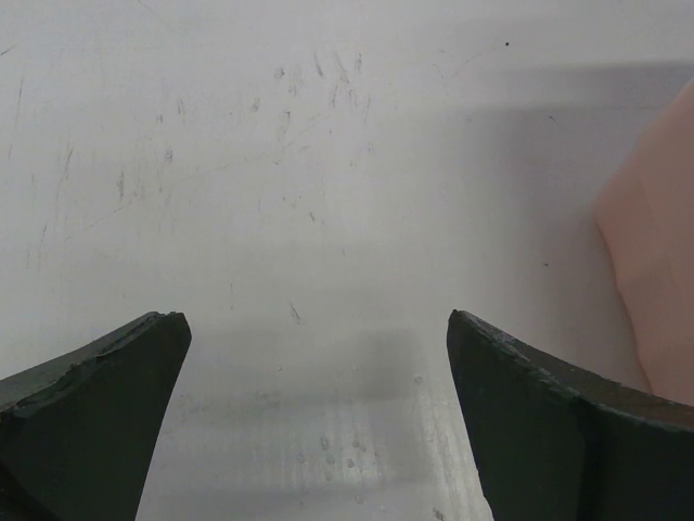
<question>Say the depth of the surface at (522, 282).</question>
<answer>Close to 208 millimetres.</answer>
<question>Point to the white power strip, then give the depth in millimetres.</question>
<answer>This image doesn't seem to have a white power strip in it.</answer>
<question>Locate the counter with one point.</question>
<answer>(175, 163)</answer>
<question>Report the depth value at the surface at (361, 169).</question>
<answer>221 millimetres or so.</answer>
